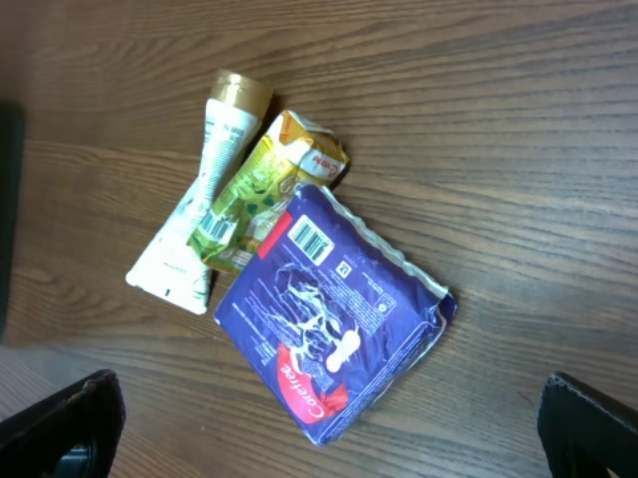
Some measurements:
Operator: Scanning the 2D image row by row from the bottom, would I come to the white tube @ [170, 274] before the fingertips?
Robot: No.
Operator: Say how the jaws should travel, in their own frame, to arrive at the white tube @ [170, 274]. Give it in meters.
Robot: You'd move 0.136 meters left, 0.110 meters down and 0.247 meters forward.
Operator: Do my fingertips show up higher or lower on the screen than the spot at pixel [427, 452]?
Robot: The fingertips are higher in the photo.
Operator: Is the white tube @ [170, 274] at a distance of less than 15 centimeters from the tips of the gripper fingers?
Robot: No
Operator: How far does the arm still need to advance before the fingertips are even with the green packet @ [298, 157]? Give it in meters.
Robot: Estimated 0.223 meters.
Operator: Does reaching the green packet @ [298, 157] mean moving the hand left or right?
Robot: That's left.
